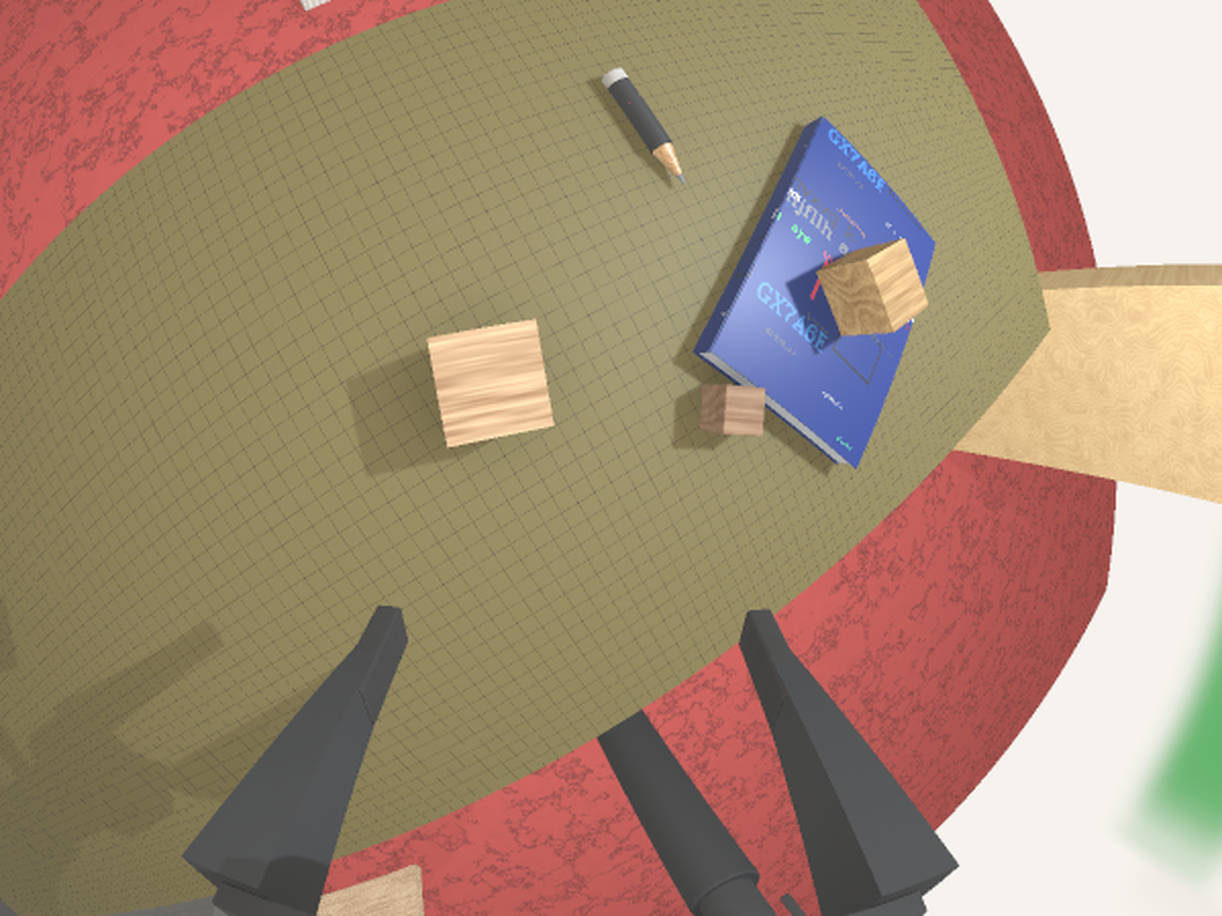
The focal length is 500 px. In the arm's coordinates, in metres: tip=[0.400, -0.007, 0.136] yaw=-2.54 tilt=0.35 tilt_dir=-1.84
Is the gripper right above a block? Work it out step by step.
Block: pixel (490, 382)
Where the gripper would land: (508, 516)
Gap right in the image ≈ -0.014 m
Gap up in the image ≈ 0.076 m
Image right, in the arm's axes = (cos(yaw), sin(yaw)) = (cos(-2.54), sin(-2.54)) = (-0.824, -0.566)
Image up, in the arm's axes = (-sin(yaw), cos(yaw)) = (0.566, -0.824)
Move = gap right × image right + gap up × image up = -0.014 × (-0.824, -0.566) + 0.076 × (0.566, -0.824) = (0.055, -0.055) m
New position = tip + move = (0.400, -0.007) + (0.055, -0.055) = (0.455, -0.062) m
Length of the move = √(0.055² + (-0.055)²) = 0.078 m
Lined up (within 0.02 m)? 0.078 ≥ 0.02, so no
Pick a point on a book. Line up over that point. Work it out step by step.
Book: pixel (792, 307)
Where the gripper would land: (508, 516)
Gap right in the image ≈ 0.181 m
Gap up in the image ≈ 0.131 m
Image right, in the arm's axes = (cos(yaw), sin(yaw)) = (cos(-2.54), sin(-2.54)) = (-0.824, -0.566)
Image up, in the arm's axes = (-sin(yaw), cos(yaw)) = (0.566, -0.824)
Move = gap right × image right + gap up × image up = 0.181 × (-0.824, -0.566) + 0.131 × (0.566, -0.824) = (-0.075, -0.210) m
New position = tip + move = (0.400, -0.007) + (-0.075, -0.210) = (0.325, -0.217) m
Length of the move = √((-0.075)² + (-0.210)²) = 0.223 m
Lined up to begin with (within 0.02 m)? 0.223 ≥ 0.02, so no
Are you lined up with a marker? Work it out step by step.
Marker: pixel (643, 119)
Where the gripper would land: (508, 516)
Gap right in the image ≈ 0.079 m
Gap up in the image ≈ 0.246 m
Image right, in the arm's axes = (cos(yaw), sin(yaw)) = (cos(-2.54), sin(-2.54)) = (-0.824, -0.566)
Image up, in the arm's axes = (-sin(yaw), cos(yaw)) = (0.566, -0.824)
Move = gap right × image right + gap up × image up = 0.079 × (-0.824, -0.566) + 0.246 × (0.566, -0.824) = (0.074, -0.247) m
New position = tip + move = (0.400, -0.007) + (0.074, -0.247) = (0.474, -0.254) m
Length of the move = √(0.074² + (-0.247)²) = 0.258 m
Lined up (within 0.02 m)? 0.258 ≥ 0.02, so no
